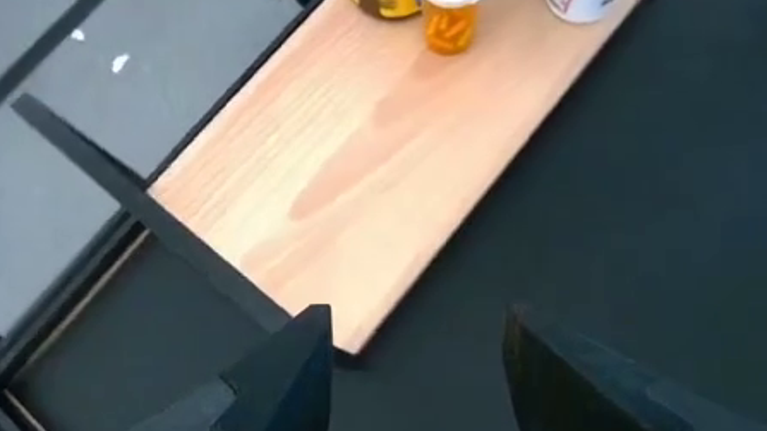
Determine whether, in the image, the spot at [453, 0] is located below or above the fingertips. above
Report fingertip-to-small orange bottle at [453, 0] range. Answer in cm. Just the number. 31
